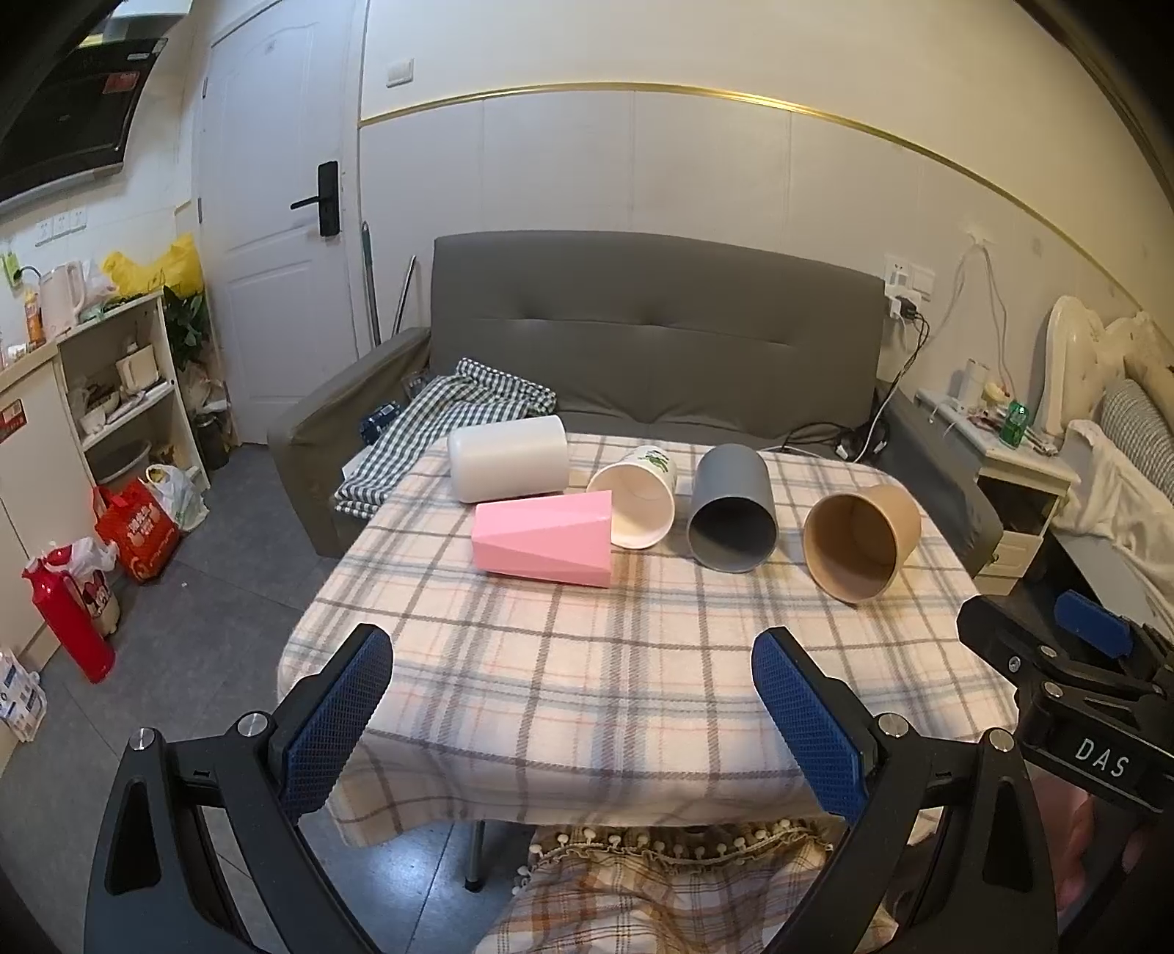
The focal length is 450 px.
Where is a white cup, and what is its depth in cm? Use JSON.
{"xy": [642, 481], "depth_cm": 33.9}
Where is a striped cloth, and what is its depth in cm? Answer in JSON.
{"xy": [470, 395], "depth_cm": 99.7}
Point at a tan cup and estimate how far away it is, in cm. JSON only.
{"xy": [862, 534], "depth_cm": 34.8}
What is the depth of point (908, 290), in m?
0.84
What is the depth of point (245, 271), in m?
1.20
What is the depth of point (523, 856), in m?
0.52
